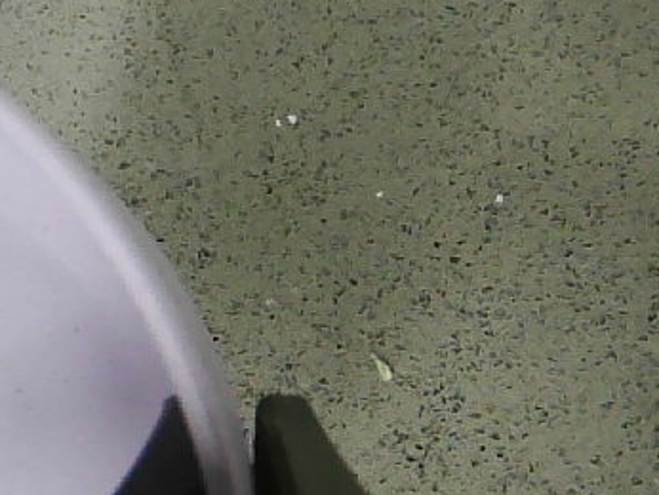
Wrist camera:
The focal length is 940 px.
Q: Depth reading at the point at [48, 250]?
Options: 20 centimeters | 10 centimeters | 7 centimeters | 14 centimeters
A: 14 centimeters
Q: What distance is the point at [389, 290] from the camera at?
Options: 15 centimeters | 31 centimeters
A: 31 centimeters
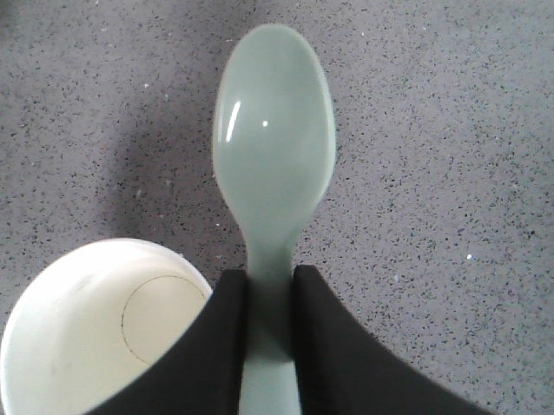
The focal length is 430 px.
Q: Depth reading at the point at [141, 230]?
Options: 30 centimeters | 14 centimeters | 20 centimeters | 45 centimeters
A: 30 centimeters
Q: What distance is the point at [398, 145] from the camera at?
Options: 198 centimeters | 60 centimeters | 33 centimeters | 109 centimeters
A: 33 centimeters
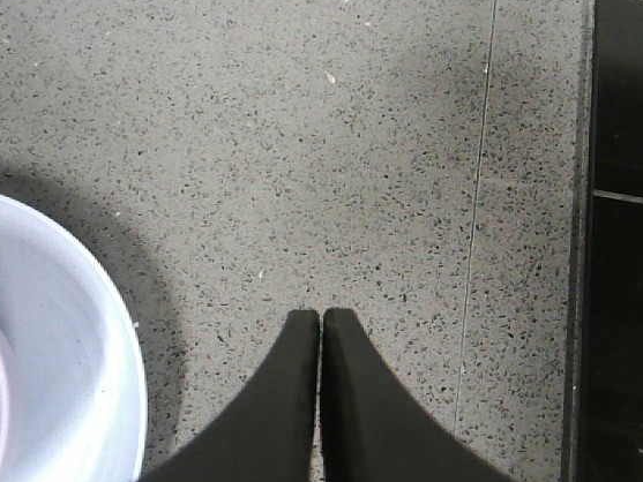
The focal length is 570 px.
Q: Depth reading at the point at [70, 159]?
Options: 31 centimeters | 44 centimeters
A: 31 centimeters
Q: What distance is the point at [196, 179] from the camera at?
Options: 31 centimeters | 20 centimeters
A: 31 centimeters
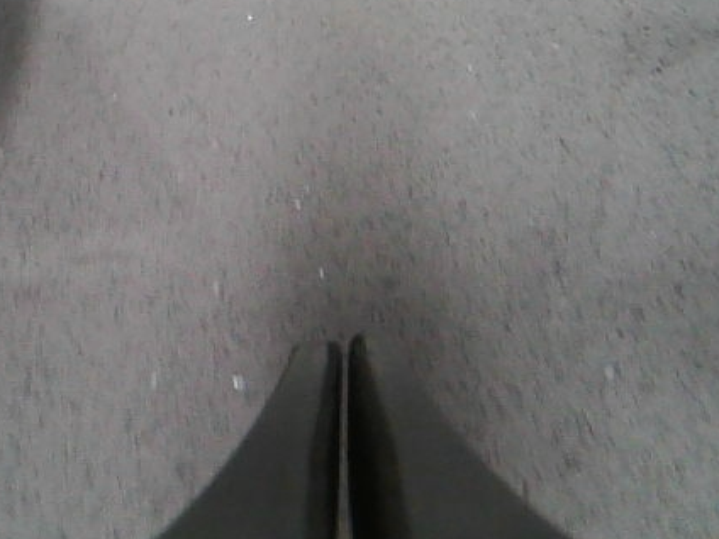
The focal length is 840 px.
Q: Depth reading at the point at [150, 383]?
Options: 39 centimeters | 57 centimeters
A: 39 centimeters
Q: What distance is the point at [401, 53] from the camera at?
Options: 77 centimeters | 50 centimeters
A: 50 centimeters
